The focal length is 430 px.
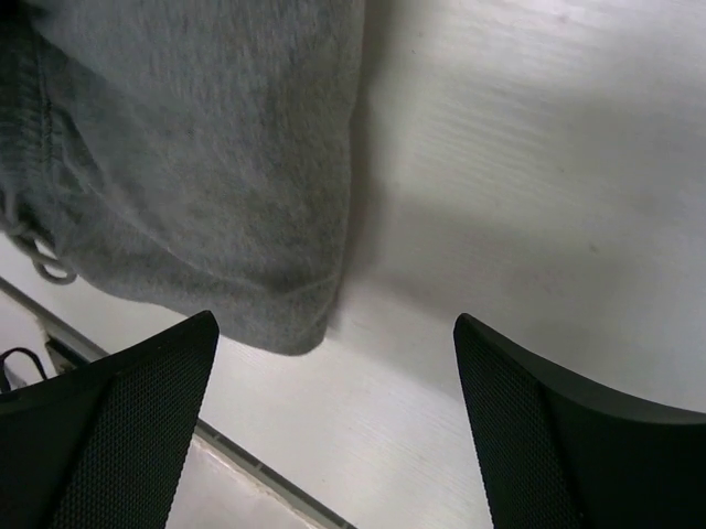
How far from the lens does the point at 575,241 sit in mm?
146

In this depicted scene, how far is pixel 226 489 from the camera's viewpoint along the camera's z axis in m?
0.441

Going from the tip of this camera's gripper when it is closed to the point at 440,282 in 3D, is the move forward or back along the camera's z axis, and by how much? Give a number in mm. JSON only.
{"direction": "forward", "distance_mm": 34}

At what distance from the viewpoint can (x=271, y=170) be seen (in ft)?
0.535

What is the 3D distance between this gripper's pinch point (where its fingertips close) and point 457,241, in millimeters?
58

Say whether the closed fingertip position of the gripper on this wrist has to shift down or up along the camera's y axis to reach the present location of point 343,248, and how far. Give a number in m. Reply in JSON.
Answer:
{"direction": "up", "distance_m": 0.027}

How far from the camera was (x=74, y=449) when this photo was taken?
0.074 metres

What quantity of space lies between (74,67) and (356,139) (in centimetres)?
15.3

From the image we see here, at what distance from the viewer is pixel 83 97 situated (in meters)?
0.214

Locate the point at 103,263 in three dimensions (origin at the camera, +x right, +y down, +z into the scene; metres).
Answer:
(-0.146, -0.004, 0.250)

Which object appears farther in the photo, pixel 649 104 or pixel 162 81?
pixel 162 81

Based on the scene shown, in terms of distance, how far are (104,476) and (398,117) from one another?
0.138 metres

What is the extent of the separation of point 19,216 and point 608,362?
1.042 feet

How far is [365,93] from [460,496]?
0.225 m

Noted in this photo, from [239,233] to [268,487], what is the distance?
292 millimetres

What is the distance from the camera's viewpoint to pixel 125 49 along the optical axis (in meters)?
0.171

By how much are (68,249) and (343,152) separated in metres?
0.194

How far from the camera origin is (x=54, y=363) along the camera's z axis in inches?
20.91

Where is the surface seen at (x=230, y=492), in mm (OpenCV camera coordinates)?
(-126, 226, 437)

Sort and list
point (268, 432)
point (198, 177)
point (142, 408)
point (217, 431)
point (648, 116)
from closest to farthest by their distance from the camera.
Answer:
point (142, 408) → point (648, 116) → point (198, 177) → point (268, 432) → point (217, 431)

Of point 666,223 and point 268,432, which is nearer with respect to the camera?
point 666,223

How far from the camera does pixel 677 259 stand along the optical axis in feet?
0.434

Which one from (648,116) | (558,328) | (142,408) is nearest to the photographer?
(142,408)

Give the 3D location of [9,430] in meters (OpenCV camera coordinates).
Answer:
(-0.049, 0.023, 0.061)

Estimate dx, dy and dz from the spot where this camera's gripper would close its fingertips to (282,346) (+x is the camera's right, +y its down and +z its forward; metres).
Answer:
(-0.029, 0.022, 0.069)

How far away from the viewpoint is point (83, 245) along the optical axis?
25.4 centimetres

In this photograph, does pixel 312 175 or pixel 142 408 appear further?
pixel 312 175
